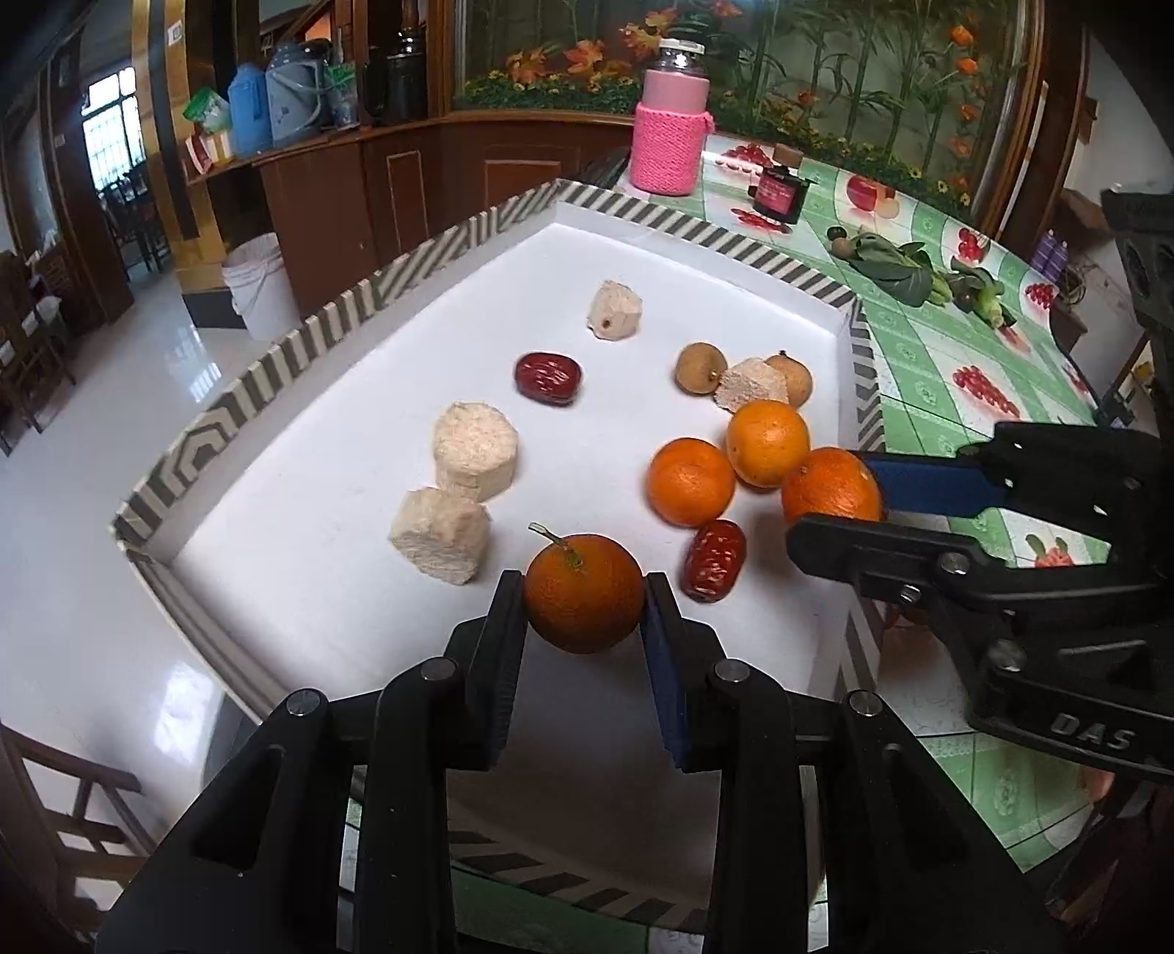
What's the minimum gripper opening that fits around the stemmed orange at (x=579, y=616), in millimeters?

Just about 30 mm.

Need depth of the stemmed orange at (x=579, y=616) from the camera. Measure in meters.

The stemmed orange at (x=579, y=616) sits about 0.101 m away.

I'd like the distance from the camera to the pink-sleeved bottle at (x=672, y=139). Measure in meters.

Around 0.364 m.

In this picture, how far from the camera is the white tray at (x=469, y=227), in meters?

The camera is 0.209 m from the white tray at (x=469, y=227).

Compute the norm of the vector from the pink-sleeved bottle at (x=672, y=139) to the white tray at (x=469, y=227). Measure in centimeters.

That's roughly 30.8 cm.

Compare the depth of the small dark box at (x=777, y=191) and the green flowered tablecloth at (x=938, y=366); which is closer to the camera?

The green flowered tablecloth is the nearer one.

